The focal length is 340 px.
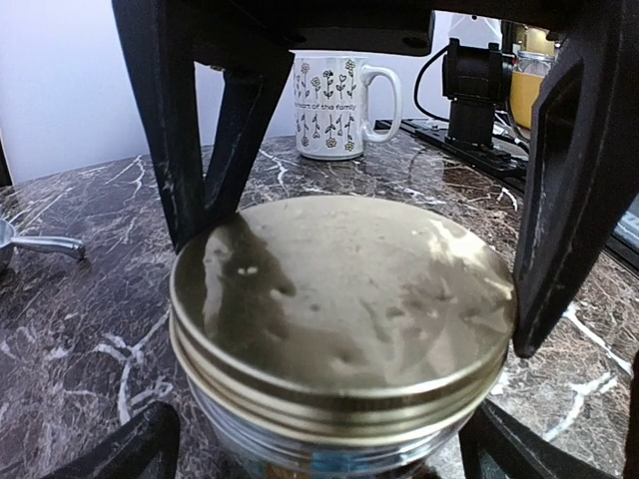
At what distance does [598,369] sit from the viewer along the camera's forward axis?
12.0 centimetres

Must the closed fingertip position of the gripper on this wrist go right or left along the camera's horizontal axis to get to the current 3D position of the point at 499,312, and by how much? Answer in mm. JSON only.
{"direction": "right", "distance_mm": 35}

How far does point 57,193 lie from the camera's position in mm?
348

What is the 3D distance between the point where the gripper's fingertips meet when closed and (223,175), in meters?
0.079

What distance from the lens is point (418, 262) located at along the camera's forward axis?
78 mm

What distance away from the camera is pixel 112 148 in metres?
0.507

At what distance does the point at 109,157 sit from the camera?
0.512m

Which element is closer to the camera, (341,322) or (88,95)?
(341,322)

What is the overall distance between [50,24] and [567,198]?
0.676 metres

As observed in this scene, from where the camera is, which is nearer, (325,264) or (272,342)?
(272,342)

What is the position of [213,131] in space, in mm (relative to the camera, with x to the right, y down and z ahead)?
(-163, -182, 533)

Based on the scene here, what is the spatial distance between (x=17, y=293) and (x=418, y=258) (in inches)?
10.11

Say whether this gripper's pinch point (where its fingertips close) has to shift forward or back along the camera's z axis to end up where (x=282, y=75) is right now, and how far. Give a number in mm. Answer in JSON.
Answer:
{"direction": "forward", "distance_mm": 18}

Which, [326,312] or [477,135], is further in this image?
[477,135]

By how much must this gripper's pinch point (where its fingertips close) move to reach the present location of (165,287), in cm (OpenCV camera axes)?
(-9.0, -2.6, 9.8)

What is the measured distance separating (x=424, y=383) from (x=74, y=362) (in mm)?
167

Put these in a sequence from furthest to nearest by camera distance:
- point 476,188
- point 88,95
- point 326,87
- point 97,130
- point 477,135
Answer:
point 97,130 > point 88,95 > point 477,135 > point 326,87 > point 476,188

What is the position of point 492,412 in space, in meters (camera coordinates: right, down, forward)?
(0.049, 0.046, 0.075)

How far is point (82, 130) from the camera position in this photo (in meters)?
0.477

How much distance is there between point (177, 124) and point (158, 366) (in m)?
0.114

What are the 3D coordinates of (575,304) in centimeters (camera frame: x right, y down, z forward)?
(15.9, 3.8, 16.2)

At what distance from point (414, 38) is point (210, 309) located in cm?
8.9

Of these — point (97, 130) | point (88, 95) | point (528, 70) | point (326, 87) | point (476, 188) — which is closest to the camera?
point (476, 188)

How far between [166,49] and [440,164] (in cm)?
36.9

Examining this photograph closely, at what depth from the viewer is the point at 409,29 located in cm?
8.0

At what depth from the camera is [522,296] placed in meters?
0.062

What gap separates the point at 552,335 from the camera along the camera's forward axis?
5.70 inches
